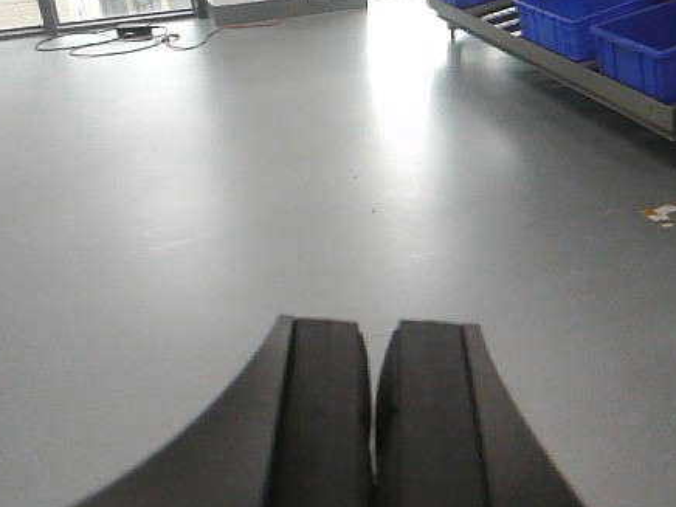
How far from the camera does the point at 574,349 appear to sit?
60.27 inches

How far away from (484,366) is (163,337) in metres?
1.606

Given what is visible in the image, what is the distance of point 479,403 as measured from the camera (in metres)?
0.104

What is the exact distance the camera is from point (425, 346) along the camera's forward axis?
0.382 ft

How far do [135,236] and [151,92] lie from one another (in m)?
1.250

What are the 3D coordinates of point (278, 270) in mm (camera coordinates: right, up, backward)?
(-148, -41, -1869)

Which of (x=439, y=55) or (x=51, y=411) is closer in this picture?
(x=51, y=411)

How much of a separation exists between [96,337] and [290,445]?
1673 mm

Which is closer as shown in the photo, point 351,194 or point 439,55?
point 351,194

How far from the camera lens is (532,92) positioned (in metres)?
2.811

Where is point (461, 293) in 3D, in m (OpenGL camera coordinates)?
(0.277, -0.091, -1.727)

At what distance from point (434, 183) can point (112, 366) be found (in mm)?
1066

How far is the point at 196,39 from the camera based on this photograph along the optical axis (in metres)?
3.798

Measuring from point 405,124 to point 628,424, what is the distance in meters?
1.500

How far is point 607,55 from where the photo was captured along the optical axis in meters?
2.211

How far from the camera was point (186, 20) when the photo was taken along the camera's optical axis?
413.2 centimetres

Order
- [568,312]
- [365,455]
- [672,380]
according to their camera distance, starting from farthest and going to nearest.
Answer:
[568,312] → [672,380] → [365,455]

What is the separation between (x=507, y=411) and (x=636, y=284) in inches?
67.91

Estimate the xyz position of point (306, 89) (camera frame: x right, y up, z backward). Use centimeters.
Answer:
(-13.1, 66.2, -302.8)

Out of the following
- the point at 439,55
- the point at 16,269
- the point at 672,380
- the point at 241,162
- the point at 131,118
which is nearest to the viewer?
the point at 672,380

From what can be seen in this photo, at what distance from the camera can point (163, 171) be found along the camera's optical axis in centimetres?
241.5

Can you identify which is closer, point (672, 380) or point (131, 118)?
point (672, 380)

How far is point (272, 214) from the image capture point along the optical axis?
2.113 meters
